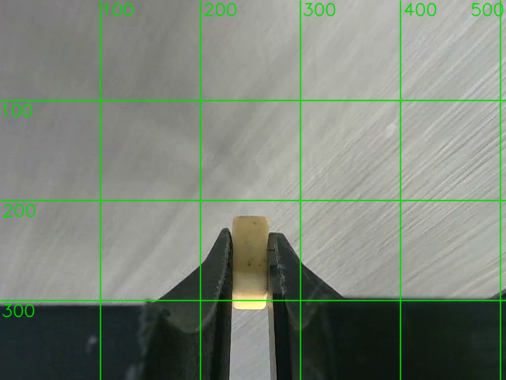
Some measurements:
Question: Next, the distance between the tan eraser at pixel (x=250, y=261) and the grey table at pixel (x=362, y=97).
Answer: 8 cm

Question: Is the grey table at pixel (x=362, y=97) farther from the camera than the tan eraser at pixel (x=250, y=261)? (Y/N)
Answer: Y

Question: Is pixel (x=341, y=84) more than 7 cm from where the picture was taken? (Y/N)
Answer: Y

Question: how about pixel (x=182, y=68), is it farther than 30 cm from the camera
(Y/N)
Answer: N

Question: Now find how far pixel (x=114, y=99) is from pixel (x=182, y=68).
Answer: 3 cm

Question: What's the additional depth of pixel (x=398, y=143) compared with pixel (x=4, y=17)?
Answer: 5 cm

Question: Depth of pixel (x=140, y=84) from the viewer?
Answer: 14 cm

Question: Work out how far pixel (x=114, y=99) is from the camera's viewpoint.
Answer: 15 cm

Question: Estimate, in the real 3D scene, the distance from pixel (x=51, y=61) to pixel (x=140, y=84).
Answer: 3 cm

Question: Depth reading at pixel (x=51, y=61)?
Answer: 13 cm

